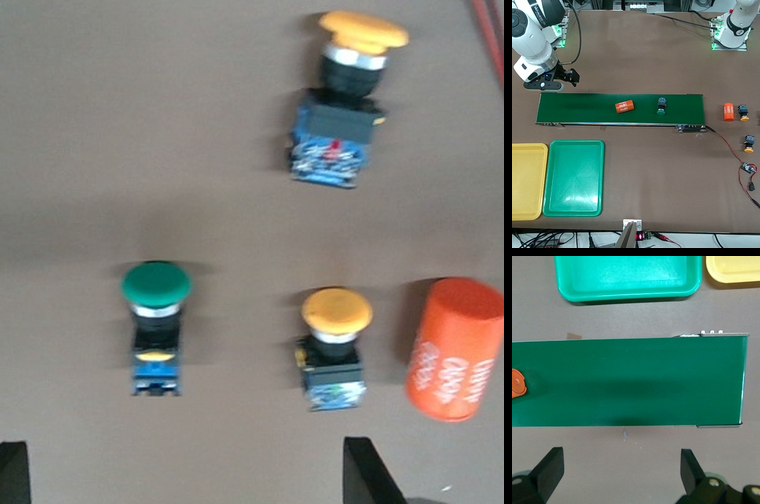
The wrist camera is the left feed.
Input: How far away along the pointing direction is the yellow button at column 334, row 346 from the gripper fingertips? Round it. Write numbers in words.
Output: fifteen centimetres
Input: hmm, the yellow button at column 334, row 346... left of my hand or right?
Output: right
